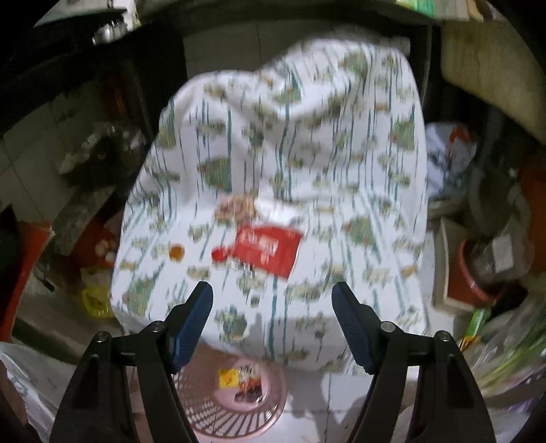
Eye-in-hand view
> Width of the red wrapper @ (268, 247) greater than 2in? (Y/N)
Y
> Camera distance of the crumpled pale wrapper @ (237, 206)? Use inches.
14.5
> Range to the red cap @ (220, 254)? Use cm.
34.5
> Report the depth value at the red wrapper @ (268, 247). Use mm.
321
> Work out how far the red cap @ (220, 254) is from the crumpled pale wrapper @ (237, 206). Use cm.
9.0
